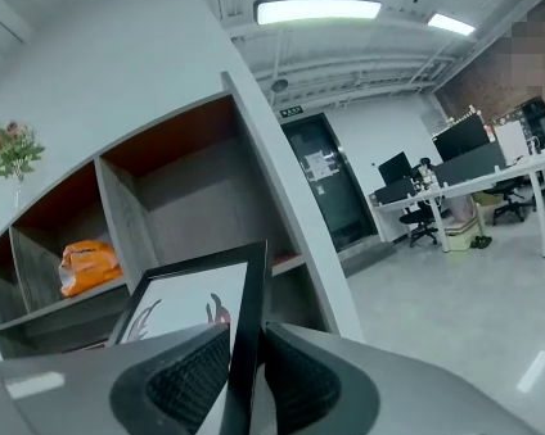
Seen from the camera, point x=158, y=173 lies at a depth of 37.4 cm.
Relative to the camera, point x=339, y=250 sits at a depth of 319.4 cm.
The distance from the camera to point x=229, y=271 comes out to 14.1 cm.
Point x=341, y=223 is more remote from the camera than point x=239, y=320 by 318.6 cm.
Seen from the camera, point x=77, y=286 lies at a depth of 20.5 cm.
The estimated depth of point x=297, y=294 from the camera is 37.2 cm.
The real-world distance between point x=77, y=286 and point x=158, y=173 is approximately 27.3 cm.
